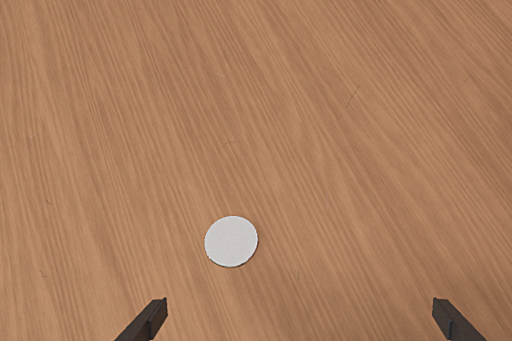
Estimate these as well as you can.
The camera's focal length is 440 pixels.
Which is nearer the fingertip pads, the spot at pixel column 497, row 130 or the coin?
the coin

In which direction and by how much should the end effector translate sideways to align with the spot at pixel column 13, row 333 (mm)? No need to be exact.
113 mm to the left

How far does the arm still need to advance before the fingertips are even with the spot at pixel column 13, row 333 (mm)? No need to be exact.
35 mm

Estimate the vertical offset, in the end effector's frame, from the end-effector axis to the spot at pixel column 13, row 333. Use mm. No need to be exact.
29 mm down

